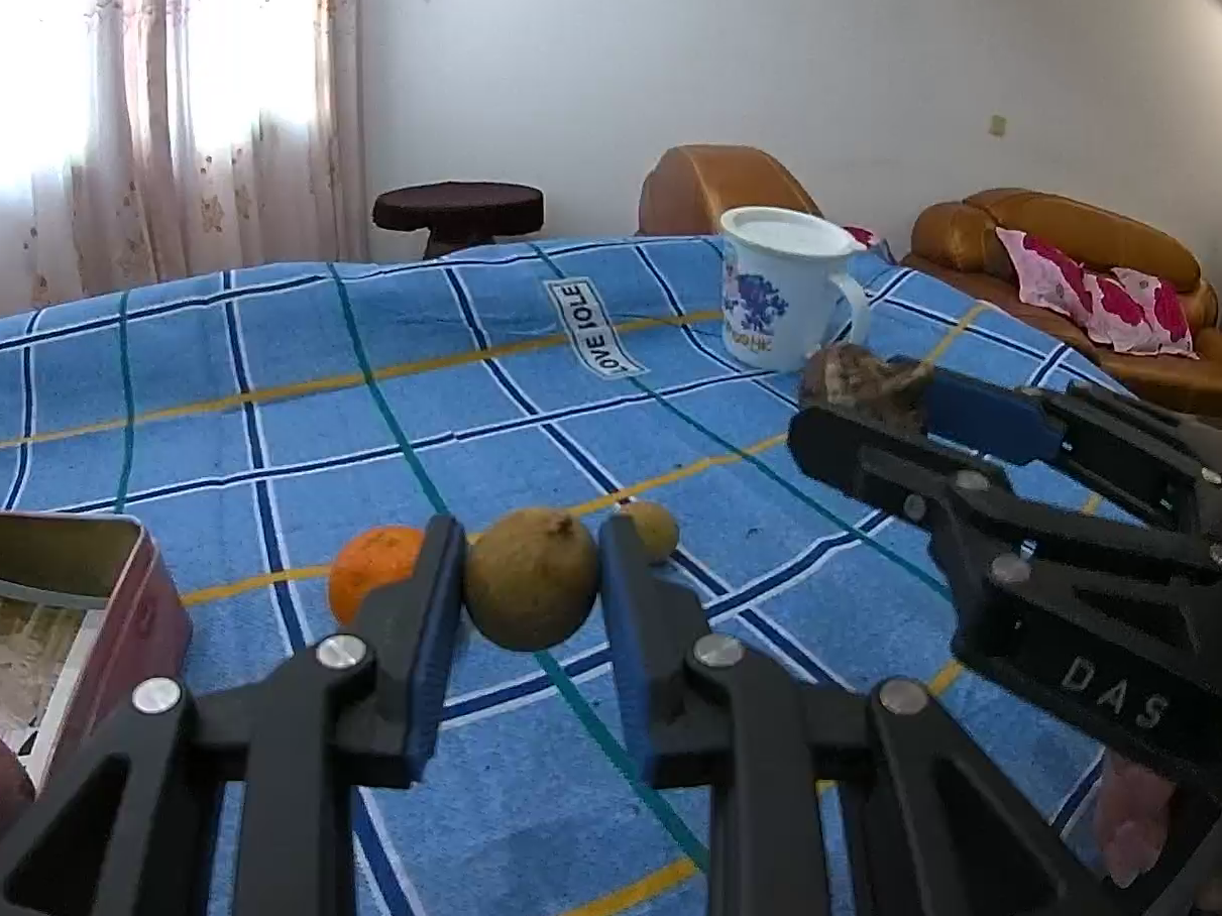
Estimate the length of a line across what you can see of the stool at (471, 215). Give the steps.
Actual size ≈ 56.1 cm
Opposite edges: (381, 228), (544, 205)
Apparent size = sqrt((544 - 381)^2 + (228 - 205)^2) = 165 px
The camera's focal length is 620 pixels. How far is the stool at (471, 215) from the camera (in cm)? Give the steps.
Depth = focal length * actual size / apparent size = 620 * 56.1 / 165 = 210.8 cm
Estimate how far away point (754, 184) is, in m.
1.321
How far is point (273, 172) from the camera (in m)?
1.865
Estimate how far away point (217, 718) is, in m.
0.068
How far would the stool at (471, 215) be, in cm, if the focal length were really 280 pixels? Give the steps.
Depth = focal length * actual size / apparent size = 280 * 56.1 / 165 = 95.2 cm
